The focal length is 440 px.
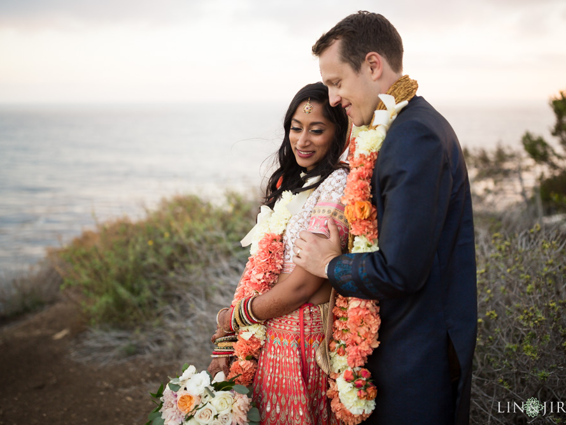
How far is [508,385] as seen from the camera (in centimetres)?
295

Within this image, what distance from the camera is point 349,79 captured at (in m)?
2.10

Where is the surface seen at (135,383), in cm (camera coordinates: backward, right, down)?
(-496, -169, 195)

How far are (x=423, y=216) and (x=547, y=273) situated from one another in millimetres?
2503

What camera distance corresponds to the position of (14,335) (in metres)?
6.18

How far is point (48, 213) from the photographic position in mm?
16711

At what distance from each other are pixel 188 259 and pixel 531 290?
449cm

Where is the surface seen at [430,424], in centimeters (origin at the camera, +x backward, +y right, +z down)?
(-194, 65, 94)

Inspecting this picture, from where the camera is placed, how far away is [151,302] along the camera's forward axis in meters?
6.06

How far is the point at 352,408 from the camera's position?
2.01 m

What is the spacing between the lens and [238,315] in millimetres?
2396

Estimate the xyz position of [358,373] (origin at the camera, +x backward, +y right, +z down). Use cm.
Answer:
(-204, 35, 75)

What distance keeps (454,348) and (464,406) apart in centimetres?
32

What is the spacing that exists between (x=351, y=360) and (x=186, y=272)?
441cm

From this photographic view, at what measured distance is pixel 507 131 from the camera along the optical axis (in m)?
31.4

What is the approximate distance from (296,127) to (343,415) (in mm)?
1635

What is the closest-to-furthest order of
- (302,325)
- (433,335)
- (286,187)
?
1. (433,335)
2. (302,325)
3. (286,187)

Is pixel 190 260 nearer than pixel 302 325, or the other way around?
pixel 302 325

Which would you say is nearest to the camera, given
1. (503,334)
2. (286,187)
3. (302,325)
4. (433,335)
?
(433,335)

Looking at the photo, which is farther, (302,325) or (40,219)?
(40,219)

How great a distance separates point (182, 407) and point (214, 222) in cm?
476

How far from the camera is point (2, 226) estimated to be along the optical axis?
14770mm
